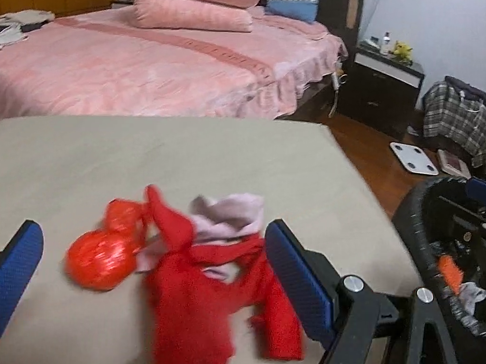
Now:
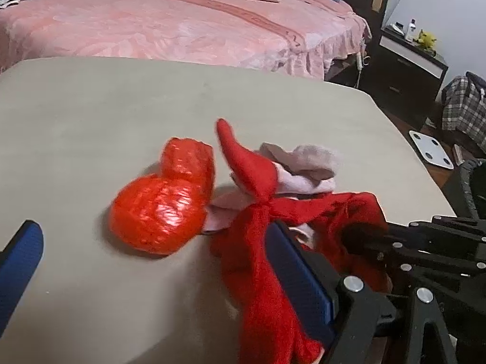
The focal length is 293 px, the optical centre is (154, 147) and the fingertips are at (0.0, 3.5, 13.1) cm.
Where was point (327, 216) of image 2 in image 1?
[250, 256]
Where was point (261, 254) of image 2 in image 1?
[164, 291]
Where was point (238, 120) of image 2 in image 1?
[180, 172]
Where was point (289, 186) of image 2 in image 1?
[211, 232]
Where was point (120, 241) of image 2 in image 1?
[73, 280]
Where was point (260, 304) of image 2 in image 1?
[163, 326]
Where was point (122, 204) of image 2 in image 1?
[72, 253]
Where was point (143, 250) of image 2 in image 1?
[89, 287]
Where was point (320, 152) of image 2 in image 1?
[236, 204]
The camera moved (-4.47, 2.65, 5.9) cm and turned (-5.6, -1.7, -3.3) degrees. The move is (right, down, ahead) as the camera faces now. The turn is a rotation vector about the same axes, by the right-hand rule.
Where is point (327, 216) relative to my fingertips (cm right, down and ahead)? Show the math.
In image 1: (250, 256)
Lens distortion: too large to triangulate
Depth ≈ 18.2 cm
Right of the camera ≈ 12.6 cm
Down from the camera ≈ 5.1 cm
Offset = (right, down, depth) - fingertips = (12.6, 5.1, 18.2) - (0.0, 3.5, 13.1) = (12.6, 1.6, 5.1) cm
If I closed now, would that point be between the fingertips? no
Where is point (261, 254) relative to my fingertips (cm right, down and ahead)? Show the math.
In image 1: (164, 291)
Lens distortion: too large to triangulate
Depth ≈ 13.0 cm
Right of the camera ≈ 5.2 cm
Down from the camera ≈ 5.3 cm
Offset = (right, down, depth) - fingertips = (5.2, 5.3, 13.0) - (0.0, 3.5, 13.1) = (5.2, 1.8, -0.1) cm
If I closed now, would that point be between the fingertips? no
